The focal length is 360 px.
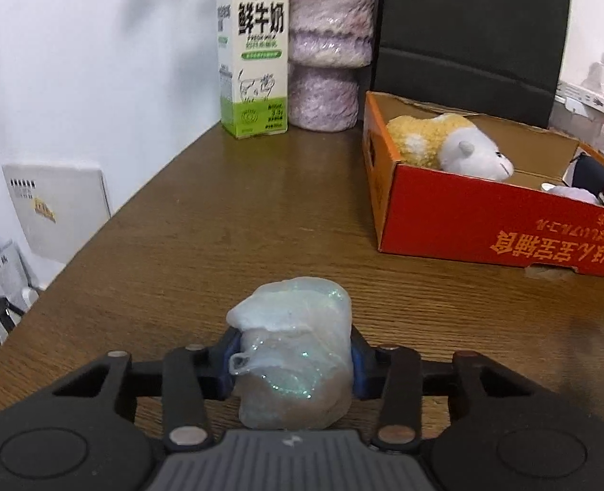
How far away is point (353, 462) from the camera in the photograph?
2.08 inches

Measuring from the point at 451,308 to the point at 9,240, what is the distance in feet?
4.380

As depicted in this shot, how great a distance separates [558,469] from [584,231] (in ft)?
0.867

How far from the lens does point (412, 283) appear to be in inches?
9.24

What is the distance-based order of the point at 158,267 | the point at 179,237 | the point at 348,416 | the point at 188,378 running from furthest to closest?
the point at 179,237, the point at 158,267, the point at 348,416, the point at 188,378

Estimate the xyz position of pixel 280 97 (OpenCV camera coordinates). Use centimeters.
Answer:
(-2.8, -19.0, 43.0)

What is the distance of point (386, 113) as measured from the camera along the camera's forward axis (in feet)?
1.333

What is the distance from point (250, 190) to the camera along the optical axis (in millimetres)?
324

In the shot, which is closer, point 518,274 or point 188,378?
point 188,378

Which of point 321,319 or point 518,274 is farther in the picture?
point 518,274

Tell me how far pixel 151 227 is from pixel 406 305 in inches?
8.02

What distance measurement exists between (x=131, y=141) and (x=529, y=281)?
0.722 m

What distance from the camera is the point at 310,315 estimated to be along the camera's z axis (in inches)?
4.77

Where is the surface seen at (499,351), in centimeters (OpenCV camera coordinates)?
(12.2, 6.5, 18.7)

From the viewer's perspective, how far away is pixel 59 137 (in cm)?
67.6

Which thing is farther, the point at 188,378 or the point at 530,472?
the point at 188,378

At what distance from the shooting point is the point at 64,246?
87.5cm

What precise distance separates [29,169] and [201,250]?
33.25 inches

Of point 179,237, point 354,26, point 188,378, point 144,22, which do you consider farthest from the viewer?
point 144,22

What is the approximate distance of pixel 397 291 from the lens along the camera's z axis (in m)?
0.227

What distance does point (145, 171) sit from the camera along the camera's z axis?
697 millimetres

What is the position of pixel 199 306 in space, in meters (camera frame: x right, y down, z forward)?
(-0.062, 0.037, 0.207)

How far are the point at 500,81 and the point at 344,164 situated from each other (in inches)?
9.74
